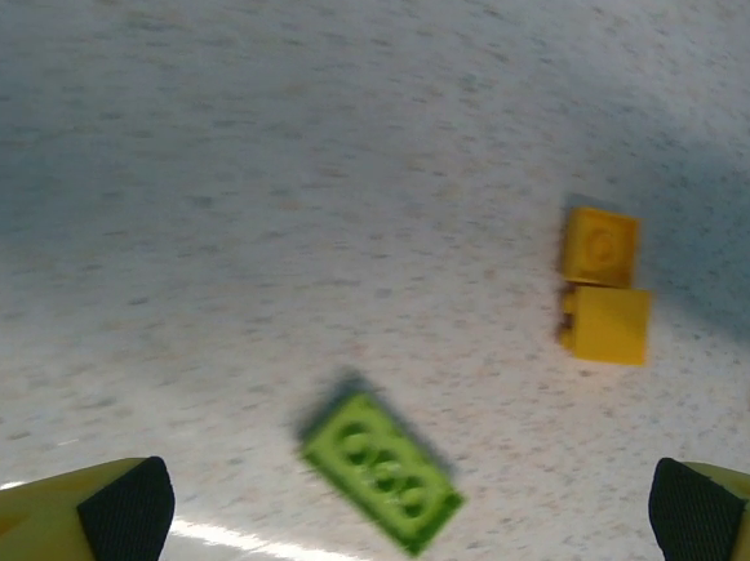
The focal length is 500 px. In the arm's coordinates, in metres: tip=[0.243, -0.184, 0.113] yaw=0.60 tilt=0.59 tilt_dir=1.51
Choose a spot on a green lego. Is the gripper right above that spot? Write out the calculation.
Green lego: pixel (356, 448)
Going straight down, the gripper lands at: (308, 388)
Gap right in the image ≈ 0.016 m
Gap up in the image ≈ -0.022 m
Image right, in the arm's axes = (cos(yaw), sin(yaw)) = (cos(0.60), sin(0.60)) = (0.825, 0.565)
Image up, in the arm's axes = (-sin(yaw), cos(yaw)) = (-0.565, 0.825)
Move = gap right × image right + gap up × image up = 0.016 × (0.825, 0.565) + (-0.022) × (-0.565, 0.825) = (0.026, -0.009) m
Goal = tip + move = (0.243, -0.184) + (0.026, -0.009) = (0.269, -0.193) m
Length of the move = √(0.026² + (-0.009)²) = 0.028 m
Lined up (within 0.02 m)? 0.028 ≥ 0.02, so no
